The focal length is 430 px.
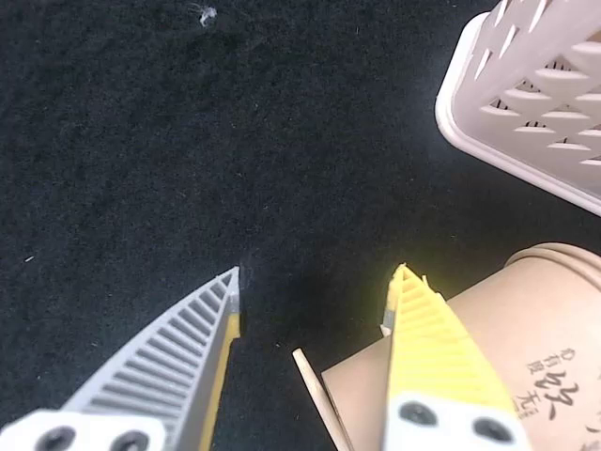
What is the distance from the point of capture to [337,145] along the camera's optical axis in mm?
185

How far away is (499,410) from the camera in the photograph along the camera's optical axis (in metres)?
0.079

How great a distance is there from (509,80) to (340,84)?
68 mm

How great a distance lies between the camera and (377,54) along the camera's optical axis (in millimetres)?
193

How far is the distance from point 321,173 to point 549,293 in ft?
0.312

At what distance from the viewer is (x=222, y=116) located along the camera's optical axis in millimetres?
179

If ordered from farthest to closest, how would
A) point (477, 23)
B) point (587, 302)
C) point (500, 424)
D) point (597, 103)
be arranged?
point (477, 23), point (597, 103), point (587, 302), point (500, 424)

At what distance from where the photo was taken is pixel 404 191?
18.6 cm

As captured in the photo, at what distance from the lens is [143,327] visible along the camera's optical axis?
16.4 cm

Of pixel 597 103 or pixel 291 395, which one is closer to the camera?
pixel 597 103

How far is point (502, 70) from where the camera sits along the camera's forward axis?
0.154m

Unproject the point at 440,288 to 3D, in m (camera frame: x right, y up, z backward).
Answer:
(0.064, -0.029, -0.182)

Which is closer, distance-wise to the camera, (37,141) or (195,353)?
(195,353)

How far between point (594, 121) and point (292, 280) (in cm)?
12.1

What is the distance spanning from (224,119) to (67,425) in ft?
0.438

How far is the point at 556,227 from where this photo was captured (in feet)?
0.631

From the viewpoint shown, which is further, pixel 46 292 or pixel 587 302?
pixel 46 292

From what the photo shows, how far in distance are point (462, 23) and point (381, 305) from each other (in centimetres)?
13.7

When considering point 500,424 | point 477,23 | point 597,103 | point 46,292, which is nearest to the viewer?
point 500,424

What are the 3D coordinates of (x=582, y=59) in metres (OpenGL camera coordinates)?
(0.085, 0.047, -0.124)

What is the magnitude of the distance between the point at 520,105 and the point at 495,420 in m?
0.117

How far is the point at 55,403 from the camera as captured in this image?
0.157 meters

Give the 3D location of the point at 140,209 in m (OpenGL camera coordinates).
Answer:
(-0.059, 0.004, -0.170)
